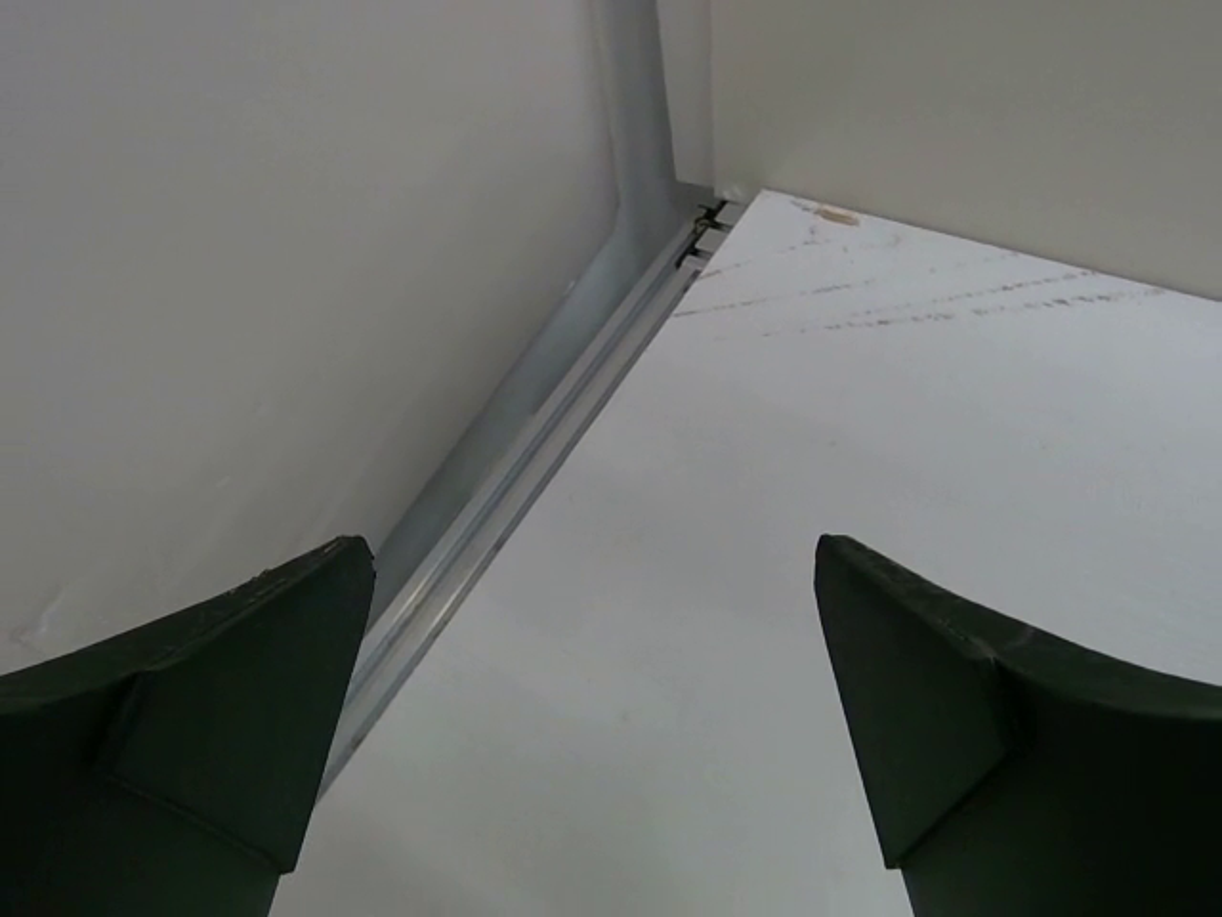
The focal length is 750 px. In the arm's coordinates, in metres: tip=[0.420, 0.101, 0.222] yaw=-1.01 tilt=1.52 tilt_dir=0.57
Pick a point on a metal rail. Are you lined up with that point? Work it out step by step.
Metal rail: at (554, 430)
Where the gripper would land if it went straight down: (671, 791)
Error right in the image ≈ -0.058 m
Error up in the image ≈ 0.198 m
Image right, in the arm's axes = (cos(yaw), sin(yaw)) = (cos(-1.01), sin(-1.01)) = (0.532, -0.847)
Image up, in the arm's axes = (-sin(yaw), cos(yaw)) = (0.847, 0.532)
Move = error right × image right + error up × image up = -0.058 × (0.532, -0.847) + 0.198 × (0.847, 0.532) = (0.137, 0.154) m
New position = tip + move = (0.420, 0.101) + (0.137, 0.154) = (0.557, 0.255) m
Distance to move = √(0.137² + 0.154²) = 0.206 m
Lined up (within 0.02 m)? 0.206 ≥ 0.02, so no
